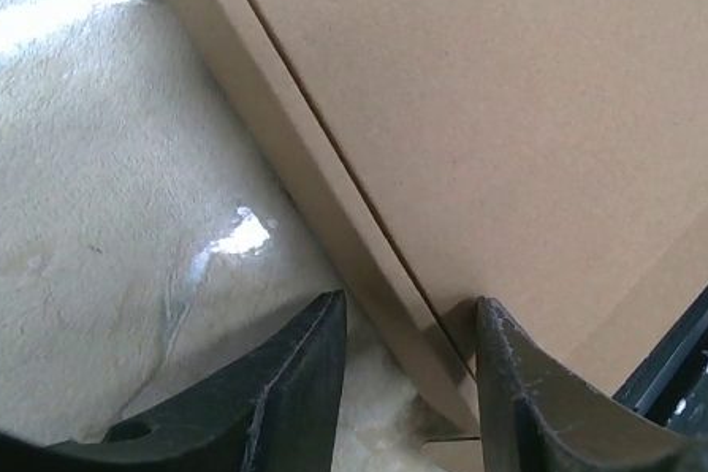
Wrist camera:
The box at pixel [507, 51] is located 0.07 m from the end effector's fingertips.
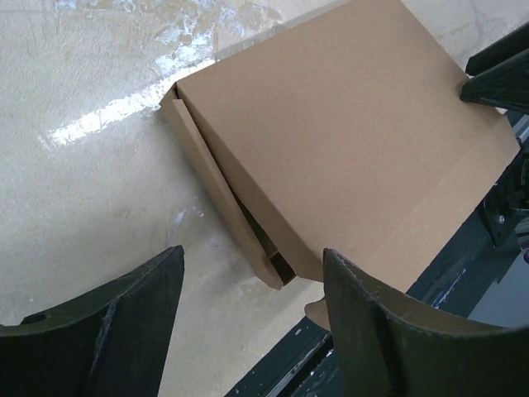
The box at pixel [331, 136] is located 0.08 m from the end effector's fingertips.
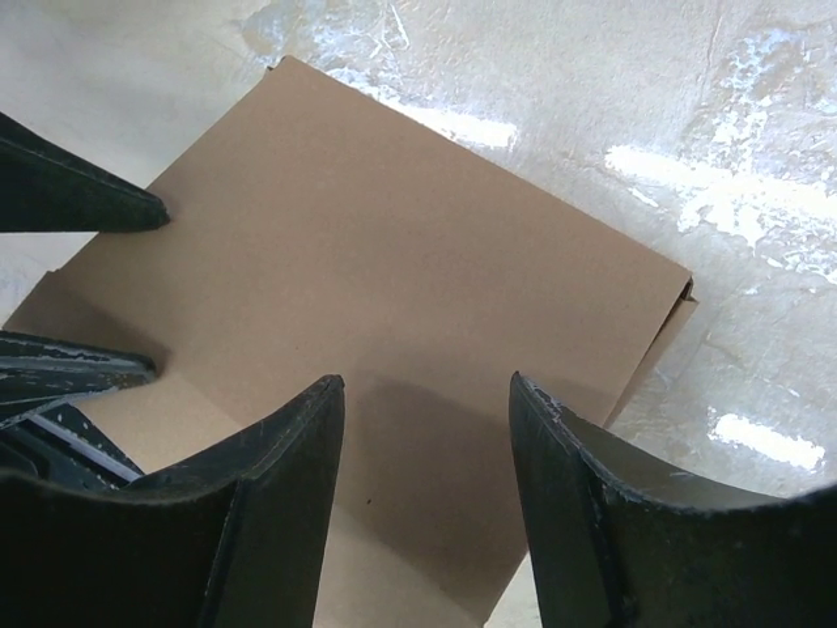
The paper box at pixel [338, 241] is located 0.07 m from the end effector's fingertips.
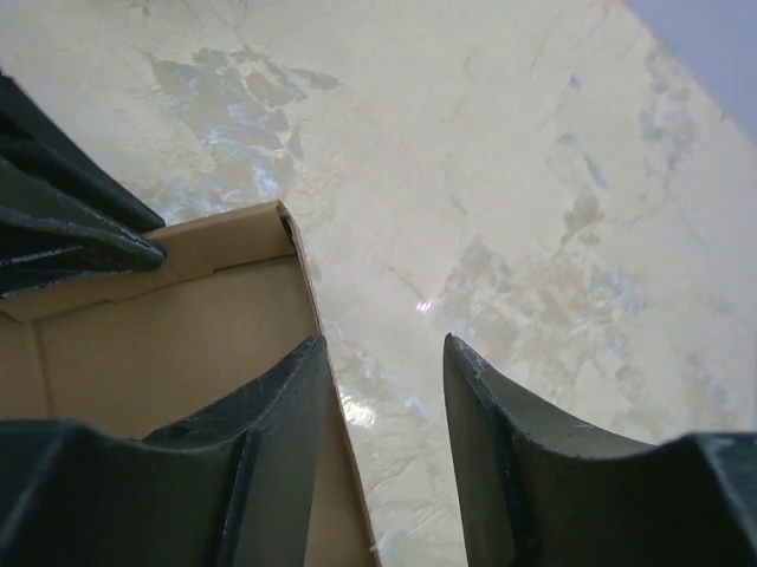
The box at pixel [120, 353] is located 0.13 m from the end effector's fingertips.
